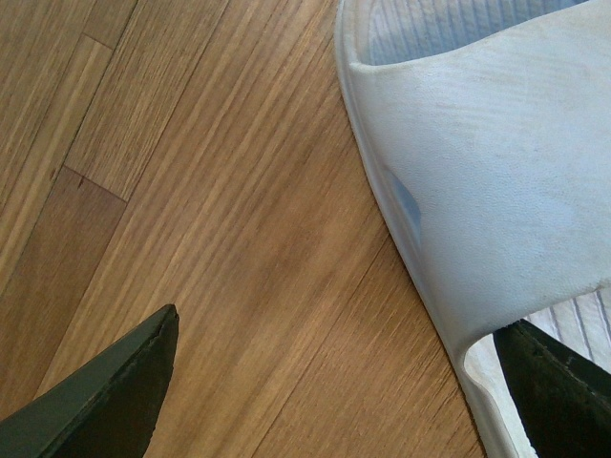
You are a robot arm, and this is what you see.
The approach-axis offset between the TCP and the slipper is 2.8 centimetres.
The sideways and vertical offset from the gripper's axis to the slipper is 3.8 centimetres right and 5.0 centimetres up.
